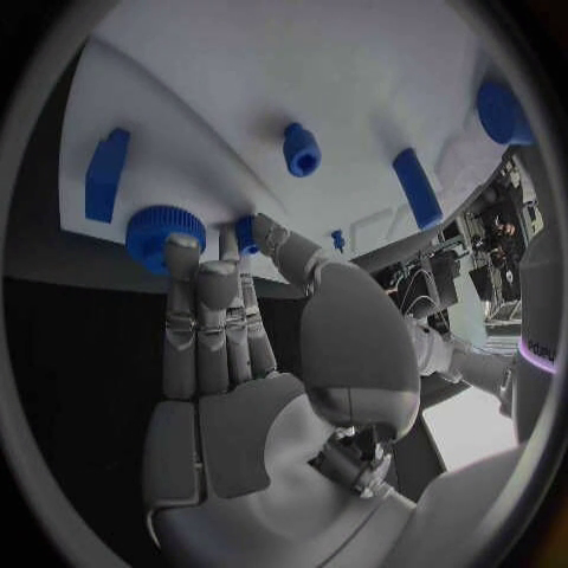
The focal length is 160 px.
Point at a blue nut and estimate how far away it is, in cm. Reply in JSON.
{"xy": [302, 149], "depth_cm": 4.5}
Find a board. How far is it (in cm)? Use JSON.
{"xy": [237, 107], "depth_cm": 3.9}
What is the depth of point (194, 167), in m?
0.067
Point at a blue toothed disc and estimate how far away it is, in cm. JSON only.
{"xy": [154, 234], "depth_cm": 8.1}
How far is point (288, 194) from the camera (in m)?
0.088
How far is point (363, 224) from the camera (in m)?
0.165
